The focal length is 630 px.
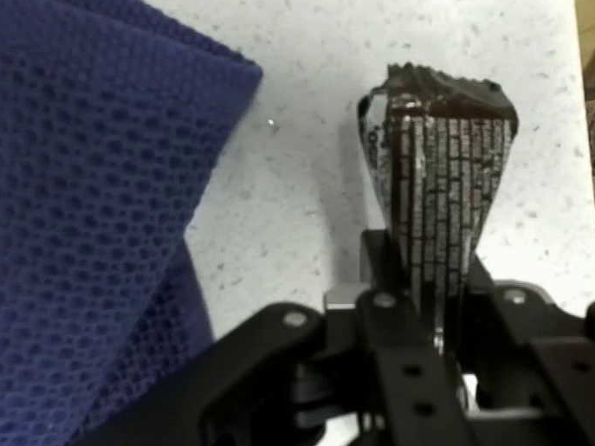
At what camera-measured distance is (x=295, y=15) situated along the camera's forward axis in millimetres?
176

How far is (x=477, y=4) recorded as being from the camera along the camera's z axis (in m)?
0.170

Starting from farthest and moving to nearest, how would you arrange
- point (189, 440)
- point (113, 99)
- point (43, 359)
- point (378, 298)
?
1. point (43, 359)
2. point (113, 99)
3. point (378, 298)
4. point (189, 440)

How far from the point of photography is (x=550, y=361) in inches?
3.87

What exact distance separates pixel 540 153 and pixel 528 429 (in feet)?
0.351

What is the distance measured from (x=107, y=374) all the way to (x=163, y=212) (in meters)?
0.057

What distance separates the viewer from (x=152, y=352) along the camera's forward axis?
19.9cm

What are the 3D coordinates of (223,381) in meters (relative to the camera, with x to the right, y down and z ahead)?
(-0.012, 0.026, 0.103)

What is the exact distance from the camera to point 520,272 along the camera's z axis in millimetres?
191

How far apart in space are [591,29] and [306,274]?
0.698 ft

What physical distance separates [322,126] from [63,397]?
0.106 m

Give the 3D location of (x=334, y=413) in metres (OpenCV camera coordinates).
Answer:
(0.007, 0.037, 0.123)

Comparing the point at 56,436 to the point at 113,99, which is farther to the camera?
the point at 56,436

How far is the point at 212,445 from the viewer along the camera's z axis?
9.8cm

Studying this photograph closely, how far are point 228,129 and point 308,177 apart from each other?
1.24 inches

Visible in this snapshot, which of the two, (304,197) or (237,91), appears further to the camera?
(304,197)

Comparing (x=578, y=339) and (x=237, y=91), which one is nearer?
(x=578, y=339)

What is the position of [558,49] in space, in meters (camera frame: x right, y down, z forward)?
(0.071, -0.048, 0.172)

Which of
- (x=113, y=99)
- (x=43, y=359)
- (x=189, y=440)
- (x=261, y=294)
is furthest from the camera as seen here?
(x=261, y=294)

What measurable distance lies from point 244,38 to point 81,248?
0.074 meters

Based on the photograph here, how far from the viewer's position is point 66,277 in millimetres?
163

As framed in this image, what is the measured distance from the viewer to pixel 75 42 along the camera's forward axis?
0.471 ft

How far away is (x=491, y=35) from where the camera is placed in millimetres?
172
